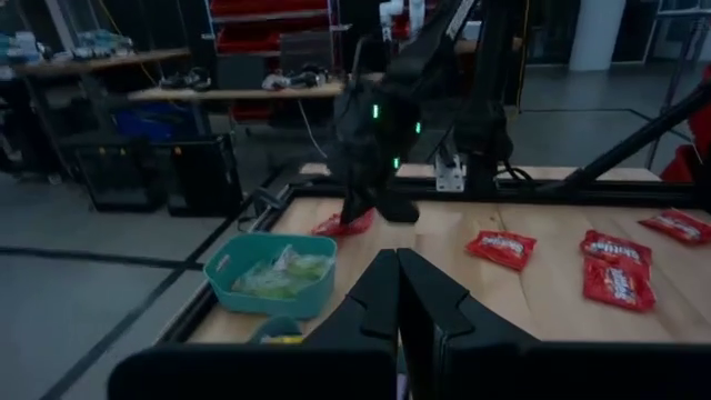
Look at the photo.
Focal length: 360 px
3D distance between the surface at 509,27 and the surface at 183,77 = 2.8 metres
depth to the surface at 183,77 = 2.8 metres
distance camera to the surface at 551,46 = 5.2 metres
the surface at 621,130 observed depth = 3.4 metres
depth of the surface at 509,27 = 0.6 metres
